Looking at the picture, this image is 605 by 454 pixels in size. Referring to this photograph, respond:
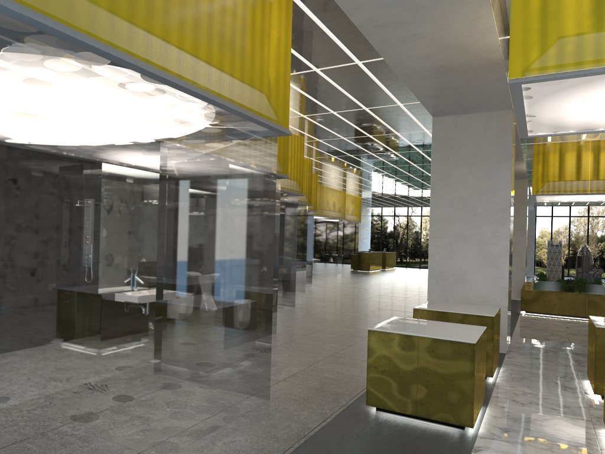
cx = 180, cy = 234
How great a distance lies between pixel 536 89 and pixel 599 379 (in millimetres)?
4982

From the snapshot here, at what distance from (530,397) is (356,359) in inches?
115

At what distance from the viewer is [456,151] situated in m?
11.7

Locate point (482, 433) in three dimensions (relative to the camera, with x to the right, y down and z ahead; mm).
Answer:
(3759, 2477, 6283)

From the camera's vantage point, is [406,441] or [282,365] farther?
[282,365]

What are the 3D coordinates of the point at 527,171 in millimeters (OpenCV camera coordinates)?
(14879, -2714, 21550)

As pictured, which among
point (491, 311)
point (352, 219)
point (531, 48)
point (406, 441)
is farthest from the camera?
point (352, 219)

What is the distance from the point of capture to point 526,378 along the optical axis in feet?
29.6

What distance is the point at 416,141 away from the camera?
17558mm

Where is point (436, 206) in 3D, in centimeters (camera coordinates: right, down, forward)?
(607, -66, 1193)

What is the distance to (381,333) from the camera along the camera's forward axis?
6.82 metres

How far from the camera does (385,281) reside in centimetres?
3039

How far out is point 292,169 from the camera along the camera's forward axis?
54.6ft

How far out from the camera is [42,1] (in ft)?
12.2

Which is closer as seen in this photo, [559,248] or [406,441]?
[406,441]

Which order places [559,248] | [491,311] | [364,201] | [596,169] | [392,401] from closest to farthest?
[392,401] < [491,311] < [596,169] < [559,248] < [364,201]

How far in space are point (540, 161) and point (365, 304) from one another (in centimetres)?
759

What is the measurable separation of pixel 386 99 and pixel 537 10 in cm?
734

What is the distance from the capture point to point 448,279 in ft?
38.6

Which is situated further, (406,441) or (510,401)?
(510,401)

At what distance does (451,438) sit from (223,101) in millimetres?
4870

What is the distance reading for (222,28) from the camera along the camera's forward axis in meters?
5.79

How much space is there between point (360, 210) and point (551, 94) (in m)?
35.4
